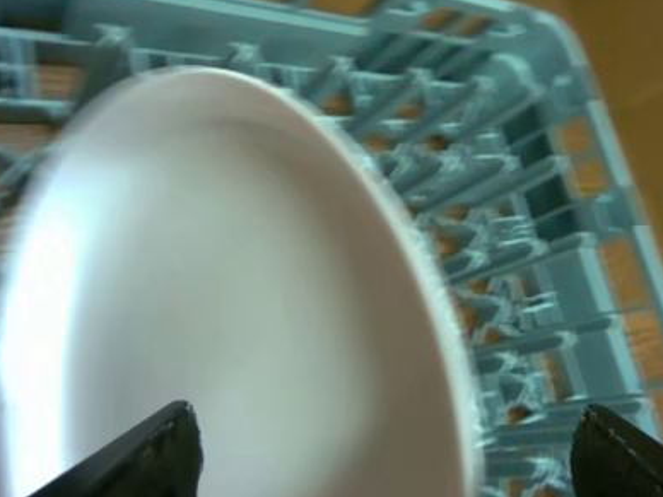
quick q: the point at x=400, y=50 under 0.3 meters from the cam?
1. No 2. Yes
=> 1
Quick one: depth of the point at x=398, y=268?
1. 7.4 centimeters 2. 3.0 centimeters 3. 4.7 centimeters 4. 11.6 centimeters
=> 4
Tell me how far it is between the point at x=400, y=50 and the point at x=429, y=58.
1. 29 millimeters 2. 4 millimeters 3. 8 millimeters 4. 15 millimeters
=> 1
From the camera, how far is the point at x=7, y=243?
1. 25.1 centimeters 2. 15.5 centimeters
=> 1
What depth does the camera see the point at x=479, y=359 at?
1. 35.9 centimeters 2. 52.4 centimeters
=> 1
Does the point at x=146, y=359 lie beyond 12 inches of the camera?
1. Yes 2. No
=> 2
